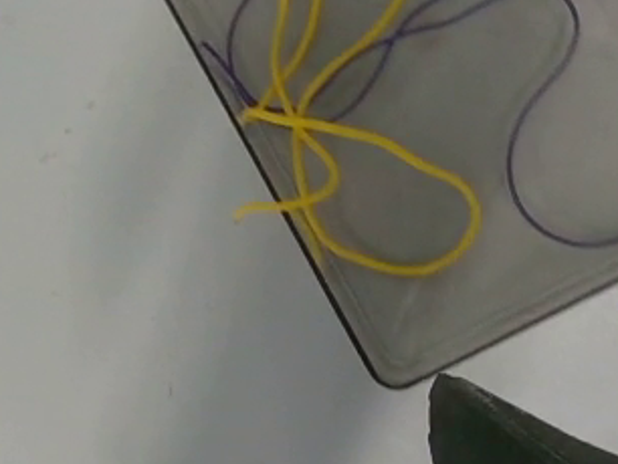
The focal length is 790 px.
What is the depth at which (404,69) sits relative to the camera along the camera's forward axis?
0.332m

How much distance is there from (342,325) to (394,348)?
23mm

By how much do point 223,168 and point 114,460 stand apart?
139 mm

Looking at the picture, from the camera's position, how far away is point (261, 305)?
33.6 centimetres

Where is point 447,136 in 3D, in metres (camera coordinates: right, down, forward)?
(0.054, -0.037, 0.328)

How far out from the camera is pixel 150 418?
0.339 meters

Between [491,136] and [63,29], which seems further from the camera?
[63,29]

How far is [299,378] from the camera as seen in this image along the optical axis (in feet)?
1.091

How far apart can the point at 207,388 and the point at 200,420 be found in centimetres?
1.5

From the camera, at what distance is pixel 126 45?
34.9 centimetres

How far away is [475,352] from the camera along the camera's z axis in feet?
1.062

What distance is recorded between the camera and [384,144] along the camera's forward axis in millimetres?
329

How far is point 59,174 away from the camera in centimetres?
35.0

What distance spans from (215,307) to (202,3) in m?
0.130

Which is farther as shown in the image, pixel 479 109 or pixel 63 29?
pixel 63 29

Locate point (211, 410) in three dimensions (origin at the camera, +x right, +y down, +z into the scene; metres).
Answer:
(-0.042, 0.078, 0.336)
